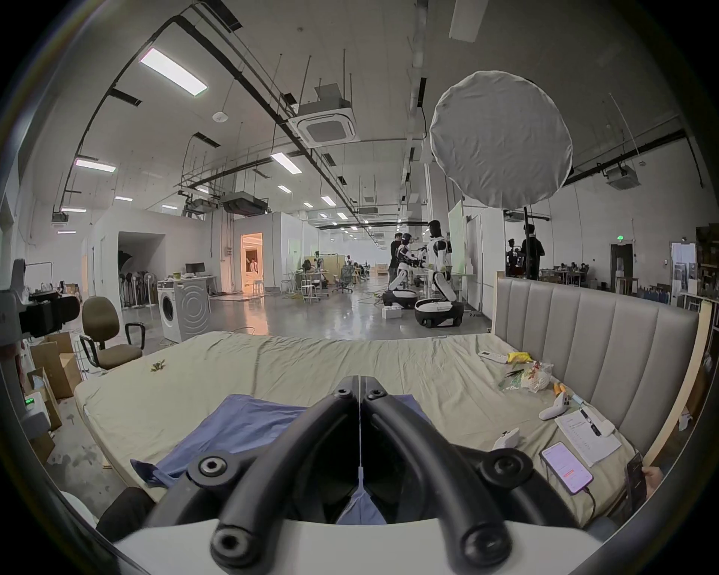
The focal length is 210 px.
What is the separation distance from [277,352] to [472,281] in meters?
3.89

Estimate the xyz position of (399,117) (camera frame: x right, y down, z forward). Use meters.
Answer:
(1.131, -4.822, 4.707)

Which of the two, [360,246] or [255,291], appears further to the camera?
[360,246]

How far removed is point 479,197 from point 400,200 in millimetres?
7555

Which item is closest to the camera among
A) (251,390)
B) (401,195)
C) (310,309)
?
(251,390)

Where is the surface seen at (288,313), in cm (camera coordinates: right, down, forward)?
(-155.8, 55.3, 443.4)

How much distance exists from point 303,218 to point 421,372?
27.516 ft

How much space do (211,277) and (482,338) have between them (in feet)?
28.50

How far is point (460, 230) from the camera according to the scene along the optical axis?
386.0 centimetres

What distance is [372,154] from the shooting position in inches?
268.66

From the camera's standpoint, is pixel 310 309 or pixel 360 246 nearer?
pixel 310 309

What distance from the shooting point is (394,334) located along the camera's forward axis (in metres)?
2.84

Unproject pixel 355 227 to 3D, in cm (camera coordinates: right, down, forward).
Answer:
(-15.1, -231.5, 800.2)

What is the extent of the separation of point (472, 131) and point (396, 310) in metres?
3.07

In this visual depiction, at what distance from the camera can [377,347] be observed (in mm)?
1096

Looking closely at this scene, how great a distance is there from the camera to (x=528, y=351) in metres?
0.75

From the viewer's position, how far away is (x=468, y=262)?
3.62m

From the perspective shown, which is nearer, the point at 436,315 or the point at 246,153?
the point at 436,315

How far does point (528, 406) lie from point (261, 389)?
2.977 feet

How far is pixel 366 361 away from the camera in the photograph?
0.94 meters

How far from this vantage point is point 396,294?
166.51 inches

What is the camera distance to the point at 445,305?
289.8 centimetres

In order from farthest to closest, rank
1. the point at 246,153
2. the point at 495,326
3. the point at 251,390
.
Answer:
the point at 246,153
the point at 495,326
the point at 251,390
